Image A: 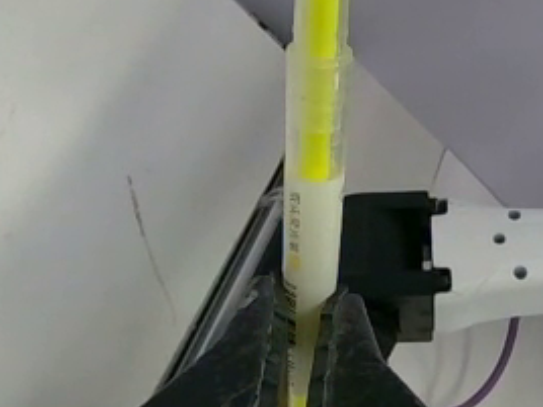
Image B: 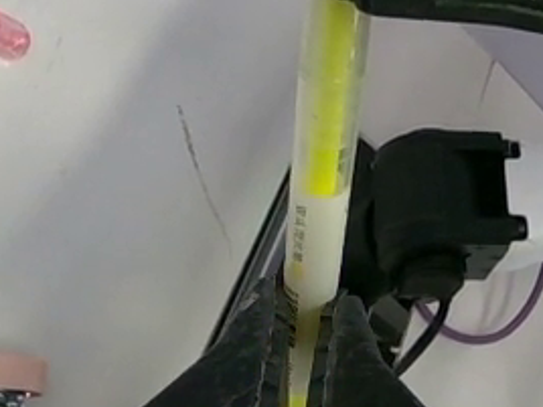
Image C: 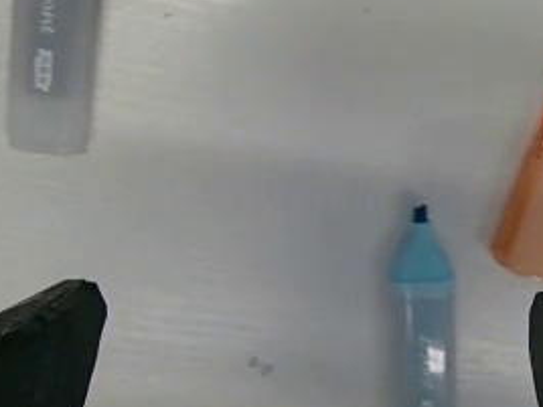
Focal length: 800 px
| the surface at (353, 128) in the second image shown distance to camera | 0.126 m |
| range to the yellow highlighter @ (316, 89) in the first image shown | 0.125 m |
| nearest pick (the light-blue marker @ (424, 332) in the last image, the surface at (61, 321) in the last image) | The surface at (61, 321) in the last image |
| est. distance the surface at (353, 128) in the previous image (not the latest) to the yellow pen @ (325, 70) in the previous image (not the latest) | 0.013 m |
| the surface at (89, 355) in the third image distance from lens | 0.152 m |
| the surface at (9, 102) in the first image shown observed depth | 0.490 m |
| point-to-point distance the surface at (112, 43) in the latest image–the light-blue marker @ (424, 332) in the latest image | 0.144 m |
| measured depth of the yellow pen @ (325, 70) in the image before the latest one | 0.118 m |
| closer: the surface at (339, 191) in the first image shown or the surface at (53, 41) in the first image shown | The surface at (339, 191) in the first image shown |
